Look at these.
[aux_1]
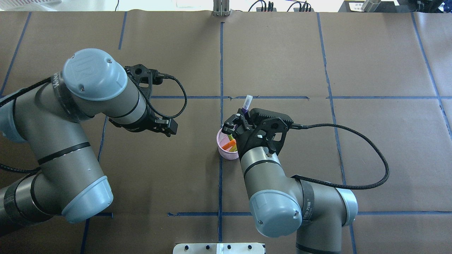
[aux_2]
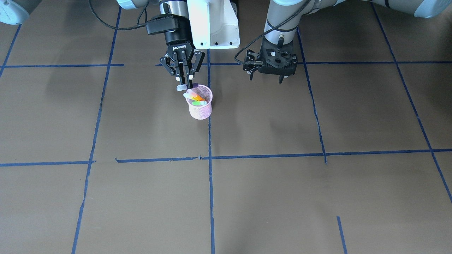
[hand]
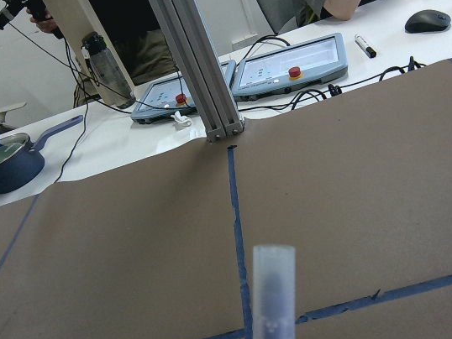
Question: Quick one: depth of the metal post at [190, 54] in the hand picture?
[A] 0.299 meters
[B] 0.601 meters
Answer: [B]

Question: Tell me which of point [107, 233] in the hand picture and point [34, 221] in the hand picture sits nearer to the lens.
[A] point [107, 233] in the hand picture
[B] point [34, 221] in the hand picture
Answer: [A]

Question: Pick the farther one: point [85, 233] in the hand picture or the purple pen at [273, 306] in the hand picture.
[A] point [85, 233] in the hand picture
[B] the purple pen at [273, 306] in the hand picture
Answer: [A]

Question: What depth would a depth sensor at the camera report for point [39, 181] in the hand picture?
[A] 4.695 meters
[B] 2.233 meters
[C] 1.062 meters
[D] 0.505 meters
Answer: [C]

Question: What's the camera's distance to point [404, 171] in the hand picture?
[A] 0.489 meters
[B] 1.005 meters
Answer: [A]

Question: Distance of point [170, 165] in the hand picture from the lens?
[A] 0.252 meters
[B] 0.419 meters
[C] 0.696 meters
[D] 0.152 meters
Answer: [C]

